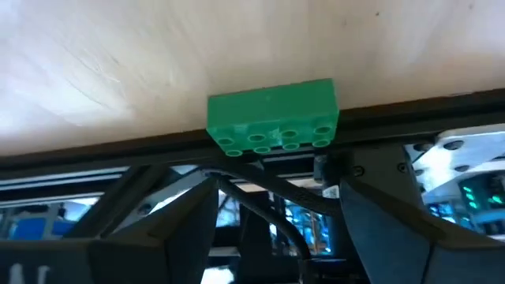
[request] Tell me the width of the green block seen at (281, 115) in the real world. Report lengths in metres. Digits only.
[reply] 0.030
